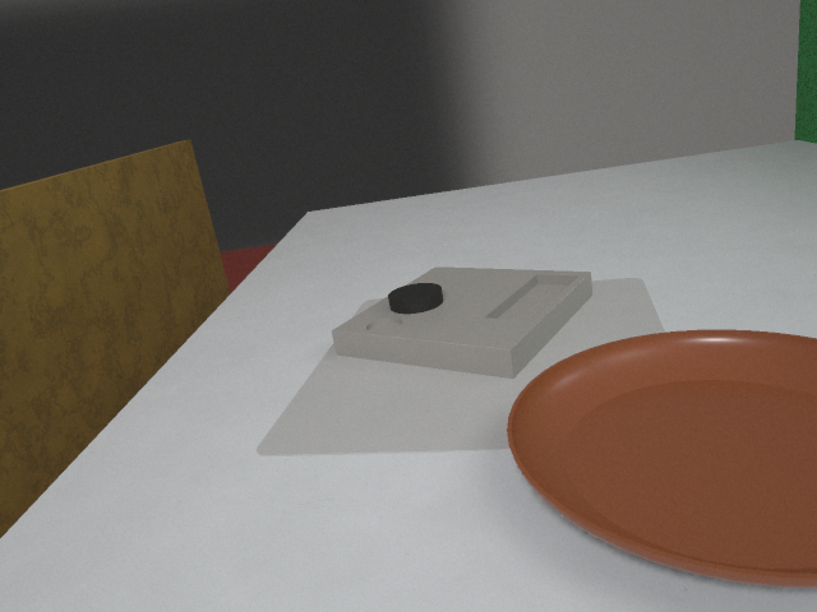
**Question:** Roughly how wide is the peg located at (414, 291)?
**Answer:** approx. 5.1cm

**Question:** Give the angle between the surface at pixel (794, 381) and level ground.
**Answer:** approx. 26 degrees

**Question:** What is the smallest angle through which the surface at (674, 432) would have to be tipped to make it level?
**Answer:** approx. 0 degrees

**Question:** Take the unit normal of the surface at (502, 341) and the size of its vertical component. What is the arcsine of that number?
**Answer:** approx. 90 degrees

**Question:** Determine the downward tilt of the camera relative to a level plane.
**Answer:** approx. 19 degrees

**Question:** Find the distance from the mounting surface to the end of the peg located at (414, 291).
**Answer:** approx. 1.2cm

